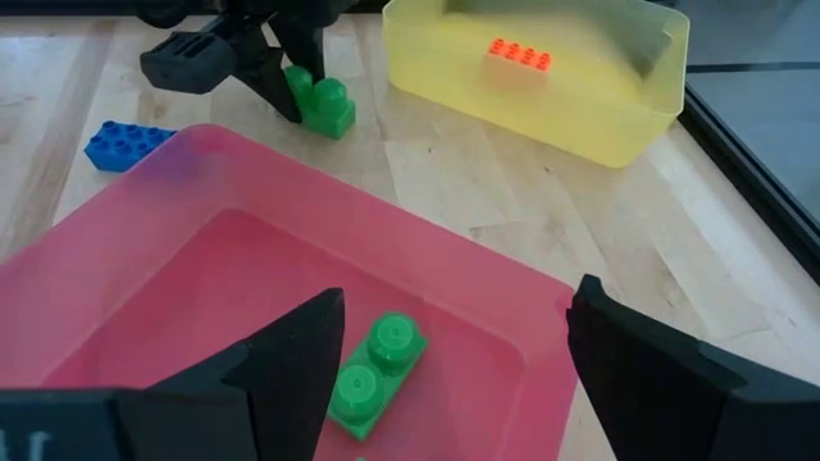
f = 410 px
> I want a half-size crop that excludes the part of the pink tray at 223,231. Which half do I discard, right or left?
left
> If detections are sorted by top-left-origin y in descending order, which comes first, the blue brick at 121,142 or the green block at 379,364?
the green block
> Shove the blue brick at 121,142 toward the green block at 379,364: does it go right or left in this picture?
right
> If a finger tracing straight across the picture must touch the green block at 379,364 before the blue brick at 121,142, does it start from the left or right?
right
